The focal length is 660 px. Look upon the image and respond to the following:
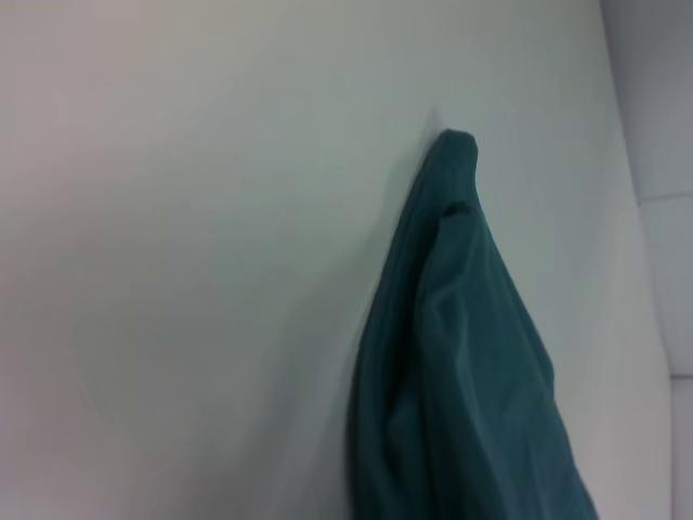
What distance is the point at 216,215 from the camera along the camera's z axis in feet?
0.525

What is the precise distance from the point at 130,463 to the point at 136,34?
0.296 ft

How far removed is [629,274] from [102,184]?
30.00 inches

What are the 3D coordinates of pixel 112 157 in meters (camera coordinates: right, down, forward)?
(-0.046, -0.022, 0.135)

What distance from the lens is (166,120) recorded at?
5.86 inches

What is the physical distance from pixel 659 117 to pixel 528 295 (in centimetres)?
56.9

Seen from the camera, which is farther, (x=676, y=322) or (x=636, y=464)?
(x=676, y=322)

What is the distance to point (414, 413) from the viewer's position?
0.704 feet

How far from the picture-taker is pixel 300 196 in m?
0.192

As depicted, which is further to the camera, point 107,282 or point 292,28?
point 292,28

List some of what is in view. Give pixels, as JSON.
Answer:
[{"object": "shirt", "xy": [455, 368]}]

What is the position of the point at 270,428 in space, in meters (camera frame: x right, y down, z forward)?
(-0.018, 0.043, 0.171)

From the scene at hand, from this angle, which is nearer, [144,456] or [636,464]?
[144,456]

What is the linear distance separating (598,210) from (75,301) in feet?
1.960

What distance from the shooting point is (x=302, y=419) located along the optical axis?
18.3 cm

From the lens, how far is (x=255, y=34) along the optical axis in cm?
18.0

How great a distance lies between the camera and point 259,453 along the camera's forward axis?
0.166 meters

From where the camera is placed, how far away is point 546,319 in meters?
0.424
